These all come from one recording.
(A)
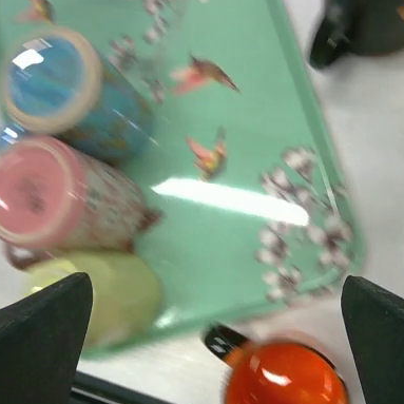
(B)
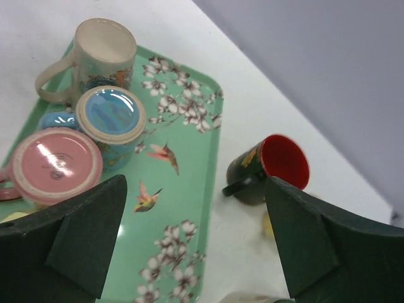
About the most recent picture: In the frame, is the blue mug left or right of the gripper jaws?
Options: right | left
left
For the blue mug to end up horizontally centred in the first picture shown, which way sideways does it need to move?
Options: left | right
right
